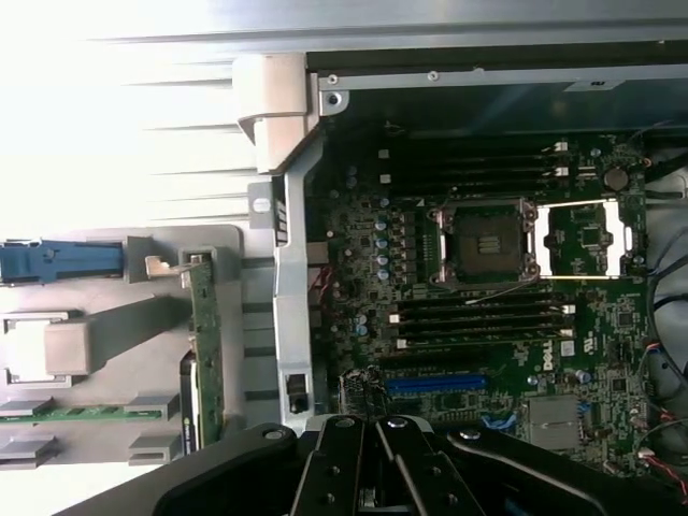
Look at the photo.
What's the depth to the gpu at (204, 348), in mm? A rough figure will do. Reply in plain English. Maybe 308 mm.
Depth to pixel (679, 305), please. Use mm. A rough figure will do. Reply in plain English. Looks like 383 mm.
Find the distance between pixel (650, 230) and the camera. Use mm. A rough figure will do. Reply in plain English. The depth is 379 mm.
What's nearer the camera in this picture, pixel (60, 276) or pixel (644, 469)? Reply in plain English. Pixel (60, 276) is in front.
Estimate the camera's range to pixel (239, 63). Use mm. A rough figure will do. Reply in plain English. It's roughly 207 mm from the lens.
